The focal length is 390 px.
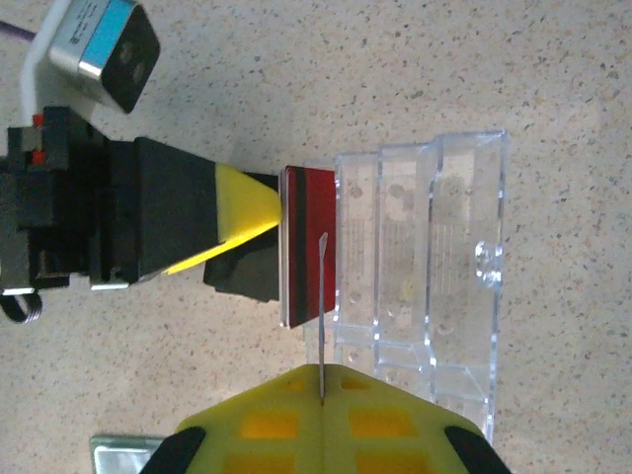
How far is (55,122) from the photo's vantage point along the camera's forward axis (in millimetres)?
137

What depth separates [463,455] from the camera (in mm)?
55

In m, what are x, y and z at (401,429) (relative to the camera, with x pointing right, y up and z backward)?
(0.015, -0.033, -0.068)

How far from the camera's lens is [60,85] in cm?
16.7

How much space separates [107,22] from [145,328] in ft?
0.722

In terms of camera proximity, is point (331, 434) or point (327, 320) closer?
point (331, 434)

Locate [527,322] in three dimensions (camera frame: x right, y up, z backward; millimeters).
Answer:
(125, -48, -228)

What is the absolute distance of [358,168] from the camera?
0.808 feet

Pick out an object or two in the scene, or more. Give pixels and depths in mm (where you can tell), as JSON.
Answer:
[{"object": "clear holder", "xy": [434, 256]}, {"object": "red card", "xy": [312, 262], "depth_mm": 216}]

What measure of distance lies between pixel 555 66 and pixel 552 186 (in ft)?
0.215

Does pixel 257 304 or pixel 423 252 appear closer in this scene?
pixel 423 252

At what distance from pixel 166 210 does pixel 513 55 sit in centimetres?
20.5

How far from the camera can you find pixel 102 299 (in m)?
0.314

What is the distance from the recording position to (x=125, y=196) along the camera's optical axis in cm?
16.4

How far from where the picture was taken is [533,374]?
0.229 metres

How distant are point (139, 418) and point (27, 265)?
0.768ft

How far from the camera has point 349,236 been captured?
0.827 feet

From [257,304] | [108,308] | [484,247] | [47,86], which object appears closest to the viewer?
[47,86]
